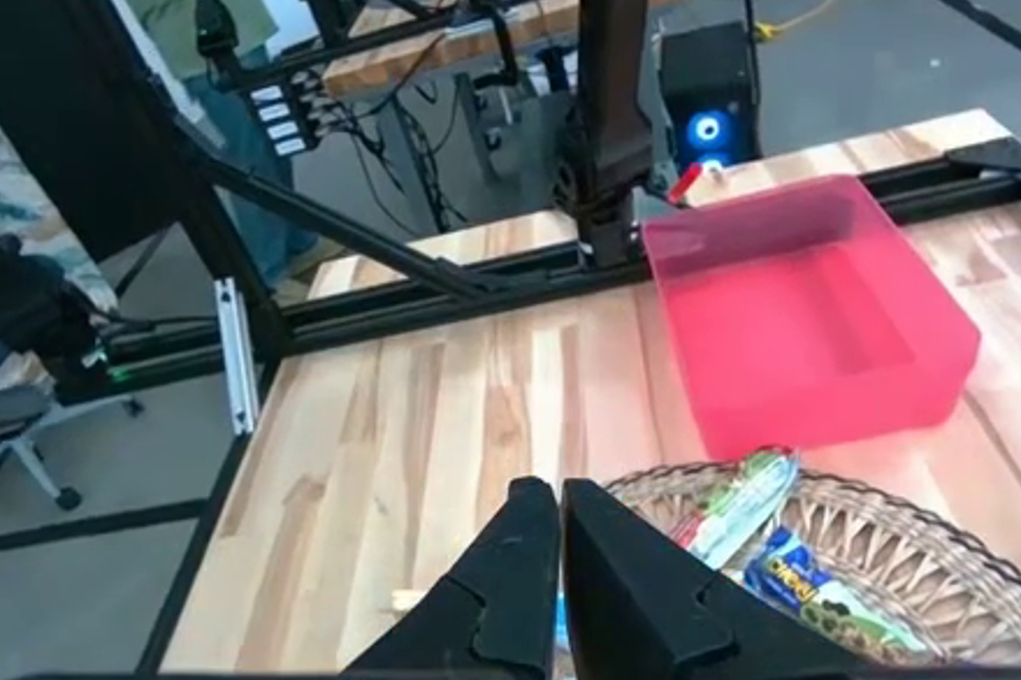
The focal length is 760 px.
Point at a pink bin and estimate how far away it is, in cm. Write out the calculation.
Pixel: (824, 335)
Endpoints: (675, 350), (943, 285)
Apparent size = √((943 - 675)² + (350 - 285)²) = 276 px
Actual size ≈ 20.2 cm
Depth = focal length · actual size / apparent size = 760 · 20.2 / 276 = 55.6 cm
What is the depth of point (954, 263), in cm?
62.2
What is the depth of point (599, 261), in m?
0.725
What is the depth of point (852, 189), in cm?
65.0
